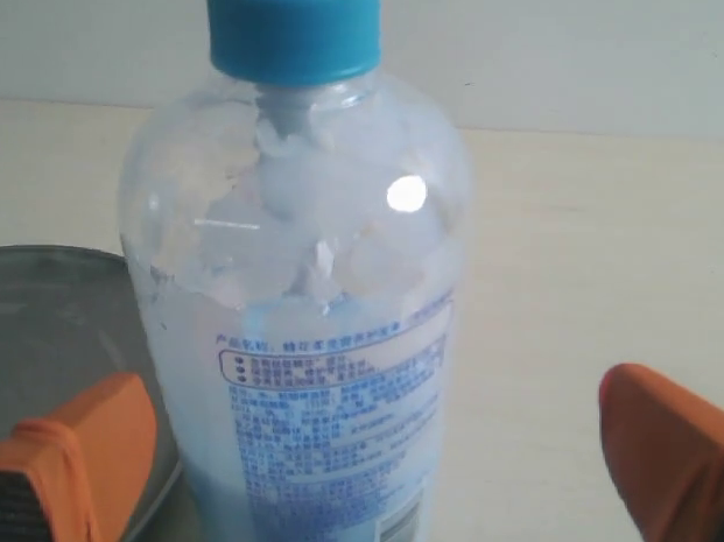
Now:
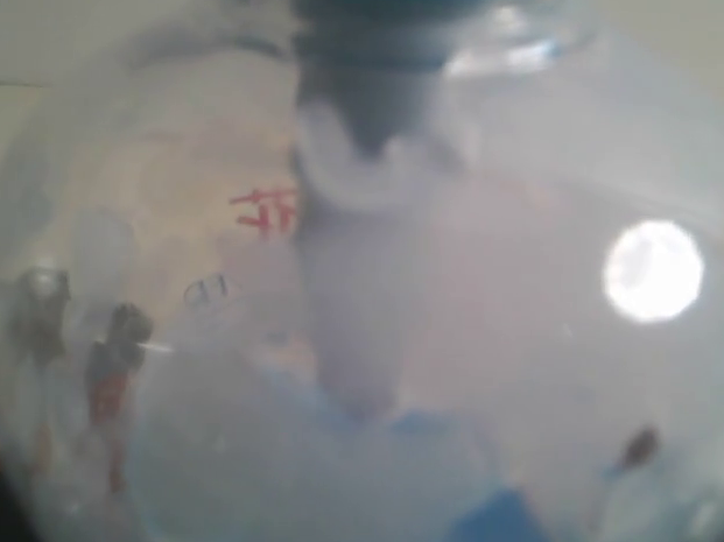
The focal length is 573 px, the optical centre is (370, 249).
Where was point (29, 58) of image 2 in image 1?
[66, 82]
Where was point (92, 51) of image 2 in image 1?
[120, 77]
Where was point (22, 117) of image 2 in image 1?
[61, 132]
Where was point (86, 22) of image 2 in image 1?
[115, 52]
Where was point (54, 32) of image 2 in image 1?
[88, 60]
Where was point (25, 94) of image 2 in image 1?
[62, 113]
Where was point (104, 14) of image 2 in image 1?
[130, 46]
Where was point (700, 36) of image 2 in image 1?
[633, 63]
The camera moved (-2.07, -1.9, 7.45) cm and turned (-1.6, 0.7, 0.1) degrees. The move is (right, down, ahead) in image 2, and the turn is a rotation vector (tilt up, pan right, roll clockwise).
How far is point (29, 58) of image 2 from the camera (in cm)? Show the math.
Match in image 1: (66, 82)
Lens distortion: small
Without the rotation = (66, 82) rotated by (1.6, -0.7, -0.1) degrees = (54, 64)
Disparity in x = 54 - 29 = 25 px
Pixels from centre = 54 - 370 = -316 px
Depth = (focal length × move right - pixels from centre × move ahead) / disparity = (573 × (-2.07) - (-316) × 7.45) / 25 = (-1186.11 - (-2354.2)) / 25 = 1168.09 / 25 = 46.7 cm
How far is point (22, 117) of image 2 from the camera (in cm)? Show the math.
Match in image 1: (61, 132)
Lens distortion: small
Without the rotation = (61, 132) rotated by (1.6, -0.7, -0.1) degrees = (50, 115)
Disparity in x = 50 - 22 = 28 px
Pixels from centre = 50 - 370 = -320 px
Depth = (focal length × move right - pixels from centre × move ahead) / disparity = (573 × (-2.07) - (-320) × 7.45) / 28 = (-1186.11 - (-2384)) / 28 = 1197.89 / 28 = 42.8 cm
